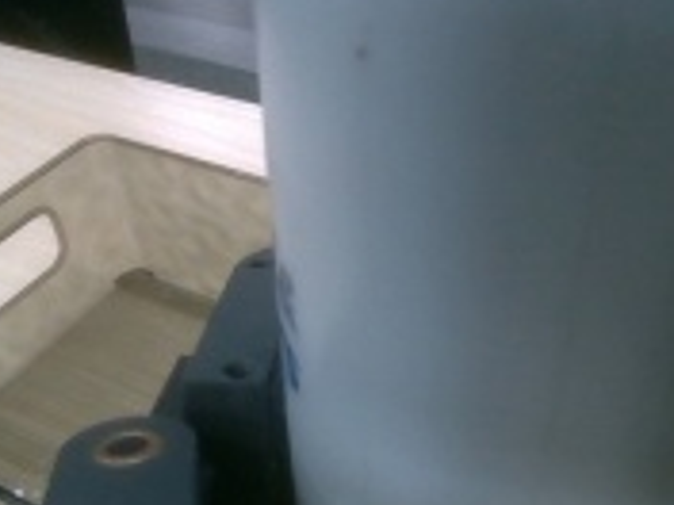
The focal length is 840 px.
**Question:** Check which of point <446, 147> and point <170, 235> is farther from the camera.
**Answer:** point <170, 235>

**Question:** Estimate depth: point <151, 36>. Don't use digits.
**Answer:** eighty-four inches

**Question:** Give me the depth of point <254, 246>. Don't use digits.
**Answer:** fourteen inches

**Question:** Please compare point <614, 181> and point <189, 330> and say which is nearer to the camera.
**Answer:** point <614, 181>

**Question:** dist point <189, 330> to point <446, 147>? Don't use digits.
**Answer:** thirteen inches

